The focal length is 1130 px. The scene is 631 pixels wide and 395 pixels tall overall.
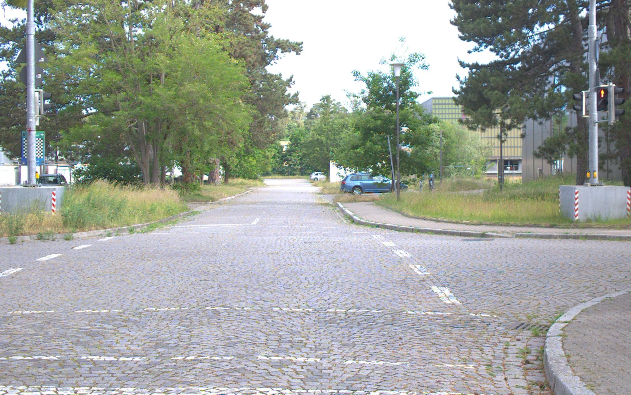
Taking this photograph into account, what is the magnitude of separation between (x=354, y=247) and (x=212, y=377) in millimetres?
13611

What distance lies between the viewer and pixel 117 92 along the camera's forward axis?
203 feet

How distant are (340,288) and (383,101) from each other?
4038cm

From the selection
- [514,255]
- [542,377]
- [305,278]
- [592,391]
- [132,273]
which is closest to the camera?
[592,391]

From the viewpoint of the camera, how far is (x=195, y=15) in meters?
64.8

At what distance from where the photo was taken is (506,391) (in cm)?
821

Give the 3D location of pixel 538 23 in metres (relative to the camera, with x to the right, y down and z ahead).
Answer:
(8.45, -6.32, 42.28)

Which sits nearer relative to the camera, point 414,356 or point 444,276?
point 414,356

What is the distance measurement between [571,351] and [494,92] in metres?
33.5

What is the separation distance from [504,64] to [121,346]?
124 ft

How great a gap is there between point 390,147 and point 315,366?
43.7 m

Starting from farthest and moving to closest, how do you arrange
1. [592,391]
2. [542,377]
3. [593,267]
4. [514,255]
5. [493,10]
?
[493,10], [514,255], [593,267], [542,377], [592,391]

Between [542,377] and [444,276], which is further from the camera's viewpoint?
[444,276]

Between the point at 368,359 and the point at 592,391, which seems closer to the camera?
the point at 592,391

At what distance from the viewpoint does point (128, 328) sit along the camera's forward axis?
1083cm

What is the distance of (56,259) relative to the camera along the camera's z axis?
18999 mm

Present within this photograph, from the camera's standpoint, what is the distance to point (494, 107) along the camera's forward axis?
42.3m

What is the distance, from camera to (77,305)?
12581 millimetres

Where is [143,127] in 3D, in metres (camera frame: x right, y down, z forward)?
(-8.46, -3.25, 55.98)

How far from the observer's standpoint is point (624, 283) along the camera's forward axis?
15.4 m

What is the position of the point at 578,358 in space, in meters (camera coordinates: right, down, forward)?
(2.12, 1.31, 8.98)

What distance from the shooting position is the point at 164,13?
2287 inches

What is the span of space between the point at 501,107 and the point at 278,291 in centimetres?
2968
